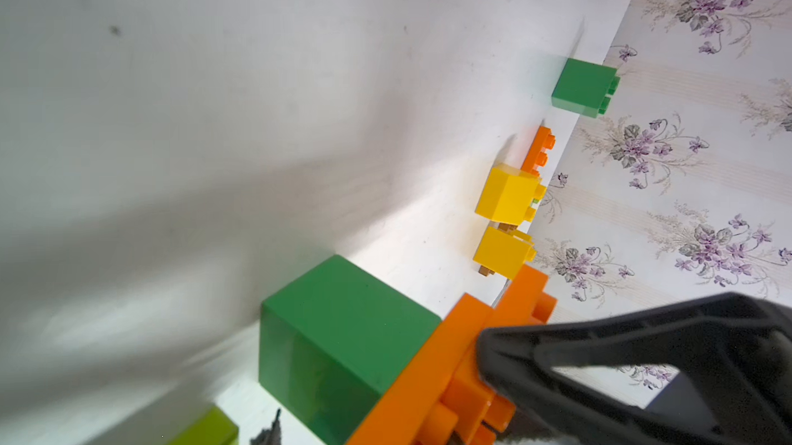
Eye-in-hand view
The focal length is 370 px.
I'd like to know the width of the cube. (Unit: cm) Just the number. 3.8
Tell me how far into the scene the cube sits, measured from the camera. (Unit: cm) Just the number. 9.7
